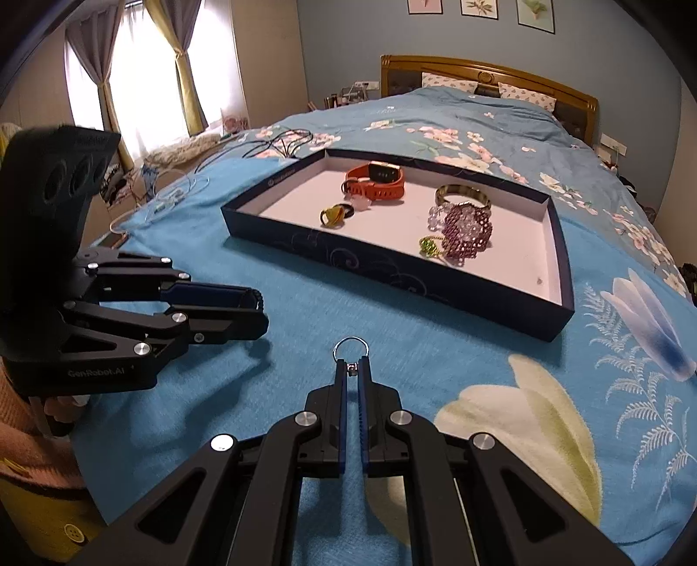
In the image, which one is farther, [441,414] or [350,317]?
[350,317]

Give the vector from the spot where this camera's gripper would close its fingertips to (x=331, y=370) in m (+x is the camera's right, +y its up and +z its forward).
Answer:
(-0.012, -0.001, 0.015)

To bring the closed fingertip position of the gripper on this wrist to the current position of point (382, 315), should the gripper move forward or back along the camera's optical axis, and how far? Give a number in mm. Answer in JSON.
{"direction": "forward", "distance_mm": 38}

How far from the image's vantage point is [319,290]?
186 millimetres

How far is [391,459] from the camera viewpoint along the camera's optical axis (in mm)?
67

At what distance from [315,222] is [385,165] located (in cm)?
11.5

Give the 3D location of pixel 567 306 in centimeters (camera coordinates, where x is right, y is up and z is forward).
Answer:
(13.6, -0.3, 12.7)

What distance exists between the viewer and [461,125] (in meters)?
0.763

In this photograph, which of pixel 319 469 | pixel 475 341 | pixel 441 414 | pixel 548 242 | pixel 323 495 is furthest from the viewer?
pixel 548 242

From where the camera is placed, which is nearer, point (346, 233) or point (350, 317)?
point (350, 317)

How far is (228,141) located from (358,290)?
8.068ft

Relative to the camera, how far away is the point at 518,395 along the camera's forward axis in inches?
4.76

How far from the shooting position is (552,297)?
158 mm

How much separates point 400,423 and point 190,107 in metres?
2.742

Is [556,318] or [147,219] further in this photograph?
[147,219]

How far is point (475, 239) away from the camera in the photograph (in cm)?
20.3

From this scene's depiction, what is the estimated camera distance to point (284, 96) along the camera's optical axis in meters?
2.053

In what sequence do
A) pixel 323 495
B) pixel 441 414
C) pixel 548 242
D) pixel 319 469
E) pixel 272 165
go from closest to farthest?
pixel 319 469, pixel 323 495, pixel 441 414, pixel 548 242, pixel 272 165

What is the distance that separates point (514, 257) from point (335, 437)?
204 mm

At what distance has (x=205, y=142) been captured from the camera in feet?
5.604

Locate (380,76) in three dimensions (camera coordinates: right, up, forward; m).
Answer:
(0.277, 2.039, 1.773)

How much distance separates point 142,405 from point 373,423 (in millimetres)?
158

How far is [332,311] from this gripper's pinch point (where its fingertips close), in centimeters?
5.4

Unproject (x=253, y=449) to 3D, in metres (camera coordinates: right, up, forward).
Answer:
(-0.030, -0.047, 0.071)

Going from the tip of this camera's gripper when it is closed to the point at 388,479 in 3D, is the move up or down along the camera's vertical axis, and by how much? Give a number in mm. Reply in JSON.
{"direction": "down", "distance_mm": 45}

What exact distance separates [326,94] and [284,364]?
299.4cm

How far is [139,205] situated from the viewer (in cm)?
143.4
